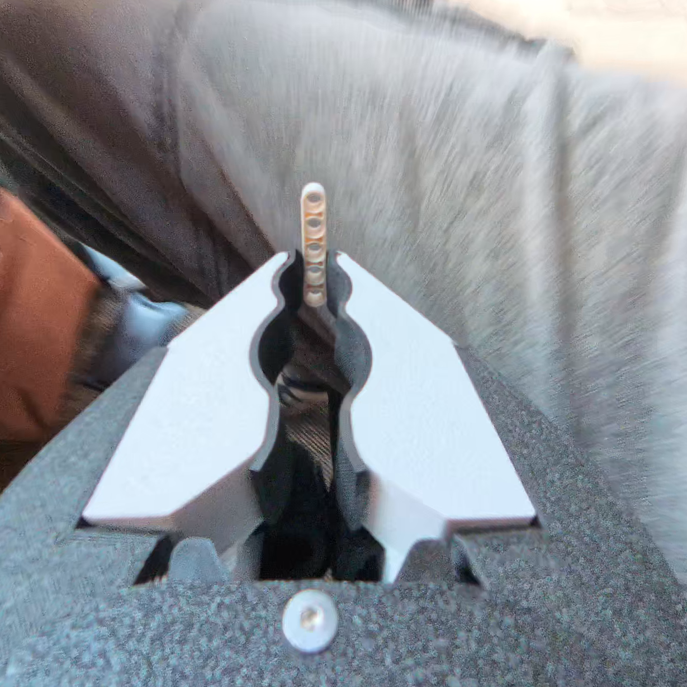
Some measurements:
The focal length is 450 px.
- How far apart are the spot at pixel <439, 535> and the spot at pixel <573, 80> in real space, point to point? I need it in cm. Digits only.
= 19.5
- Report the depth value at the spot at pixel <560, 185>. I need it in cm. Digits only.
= 17.1
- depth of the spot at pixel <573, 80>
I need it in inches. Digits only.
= 7.2
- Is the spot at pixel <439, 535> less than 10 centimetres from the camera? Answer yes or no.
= yes
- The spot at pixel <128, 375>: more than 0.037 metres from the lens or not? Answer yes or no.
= yes
